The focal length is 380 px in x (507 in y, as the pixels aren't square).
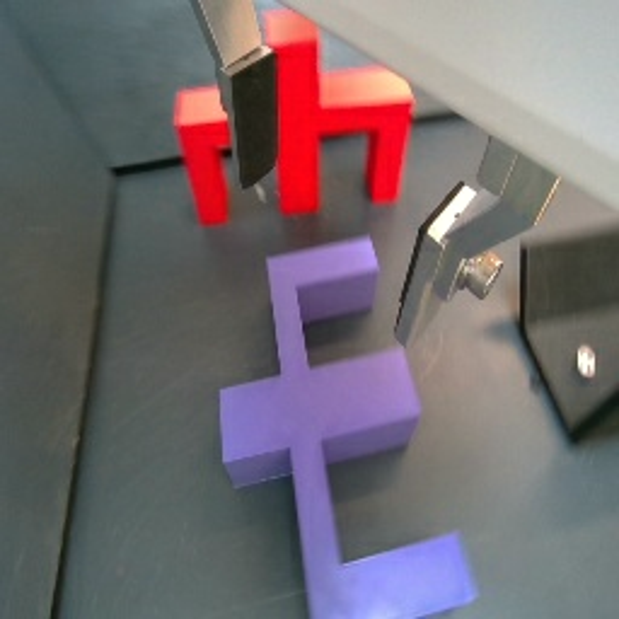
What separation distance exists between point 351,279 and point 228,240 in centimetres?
10.5

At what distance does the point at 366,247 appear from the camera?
0.238 m

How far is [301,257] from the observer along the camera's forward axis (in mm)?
237

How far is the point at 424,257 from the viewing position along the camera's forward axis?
11.8cm

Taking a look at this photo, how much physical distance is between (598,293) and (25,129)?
39.2 cm

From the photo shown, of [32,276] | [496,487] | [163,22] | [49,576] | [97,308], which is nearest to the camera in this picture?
[49,576]

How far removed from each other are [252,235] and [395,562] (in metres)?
0.194

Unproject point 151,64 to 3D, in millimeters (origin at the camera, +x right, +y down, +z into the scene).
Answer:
(-125, -154, 310)

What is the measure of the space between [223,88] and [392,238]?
0.168 meters

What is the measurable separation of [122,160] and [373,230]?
8.51 inches

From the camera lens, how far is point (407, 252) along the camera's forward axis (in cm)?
27.6

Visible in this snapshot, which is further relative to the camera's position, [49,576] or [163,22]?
[163,22]

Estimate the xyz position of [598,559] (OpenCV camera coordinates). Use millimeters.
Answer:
(145, 91, 185)

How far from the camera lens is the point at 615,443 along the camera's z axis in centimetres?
21.0

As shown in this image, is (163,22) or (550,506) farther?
(163,22)

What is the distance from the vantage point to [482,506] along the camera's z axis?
0.197 meters

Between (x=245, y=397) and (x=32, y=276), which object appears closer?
(x=245, y=397)

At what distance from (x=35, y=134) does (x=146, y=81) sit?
90mm

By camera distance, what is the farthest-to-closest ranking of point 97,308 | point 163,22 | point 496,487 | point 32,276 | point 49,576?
point 163,22, point 97,308, point 32,276, point 496,487, point 49,576

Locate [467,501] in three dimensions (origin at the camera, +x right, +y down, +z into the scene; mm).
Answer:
(87, 75, 199)

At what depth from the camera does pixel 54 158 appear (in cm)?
27.3

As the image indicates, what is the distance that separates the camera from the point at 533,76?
57 mm

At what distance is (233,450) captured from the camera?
184 mm
